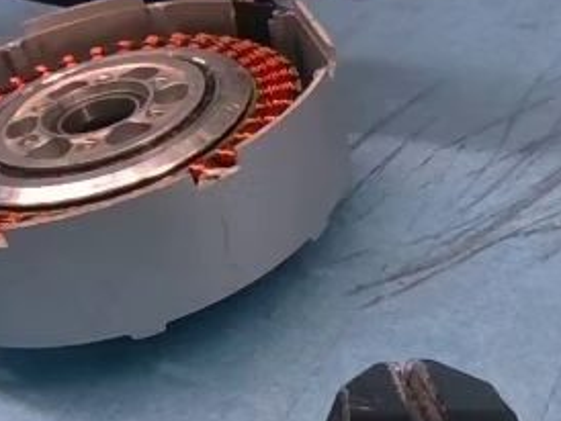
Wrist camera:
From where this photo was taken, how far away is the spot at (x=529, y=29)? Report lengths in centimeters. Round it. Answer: Close to 23 cm.
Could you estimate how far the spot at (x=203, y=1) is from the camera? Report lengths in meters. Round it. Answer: 0.20 m from the camera.
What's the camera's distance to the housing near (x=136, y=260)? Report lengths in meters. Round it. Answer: 0.13 m.
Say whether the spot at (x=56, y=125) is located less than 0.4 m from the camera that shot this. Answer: yes
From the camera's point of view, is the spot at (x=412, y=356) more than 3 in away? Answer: yes
